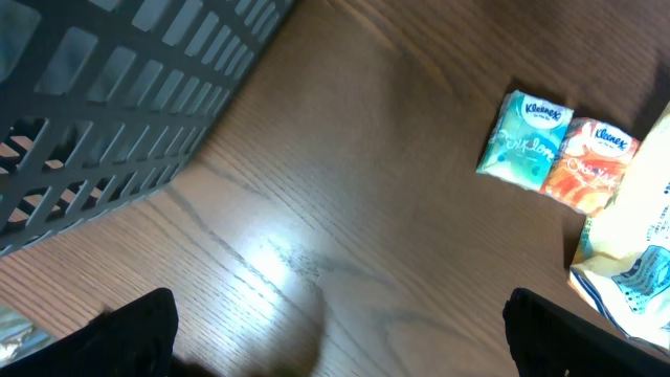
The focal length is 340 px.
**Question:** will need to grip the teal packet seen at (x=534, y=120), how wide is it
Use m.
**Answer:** 0.054 meters.

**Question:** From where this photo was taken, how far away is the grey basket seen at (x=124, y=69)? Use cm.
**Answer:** 15.2 centimeters.

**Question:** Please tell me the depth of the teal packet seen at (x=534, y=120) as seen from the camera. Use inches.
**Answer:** 11.1 inches.

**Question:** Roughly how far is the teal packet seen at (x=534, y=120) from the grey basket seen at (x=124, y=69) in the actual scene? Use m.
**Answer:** 0.291 meters.

